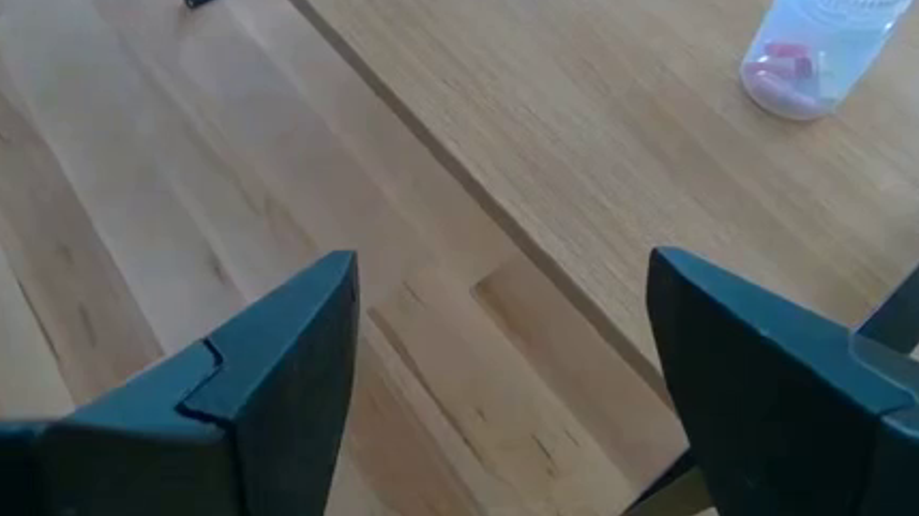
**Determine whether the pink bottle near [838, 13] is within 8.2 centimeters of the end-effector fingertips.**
no

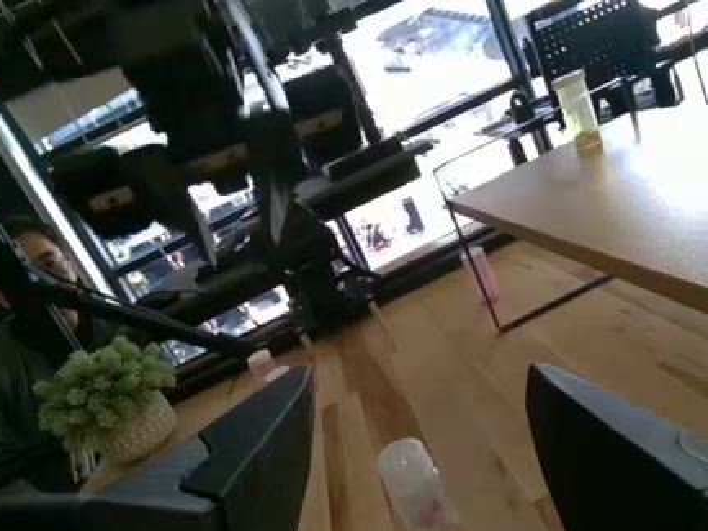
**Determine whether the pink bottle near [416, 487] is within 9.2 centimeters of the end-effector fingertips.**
no

